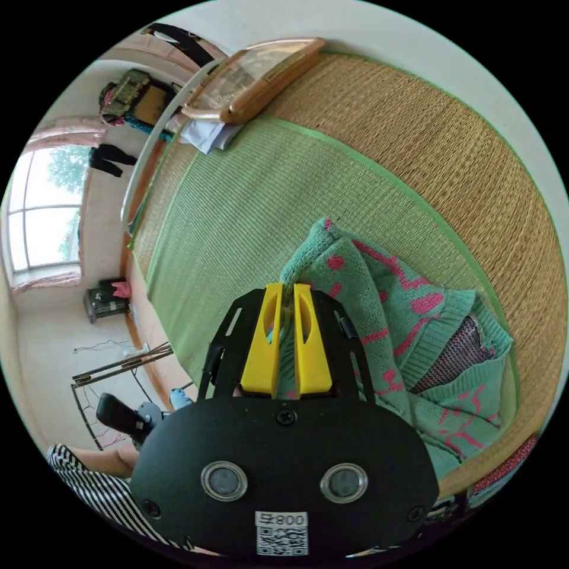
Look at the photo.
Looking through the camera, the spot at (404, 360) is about 7.7 inches away.
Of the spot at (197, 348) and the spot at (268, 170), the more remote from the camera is the spot at (197, 348).
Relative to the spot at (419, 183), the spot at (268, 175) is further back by 4.1 inches.
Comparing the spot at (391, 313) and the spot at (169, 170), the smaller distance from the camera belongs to the spot at (391, 313).
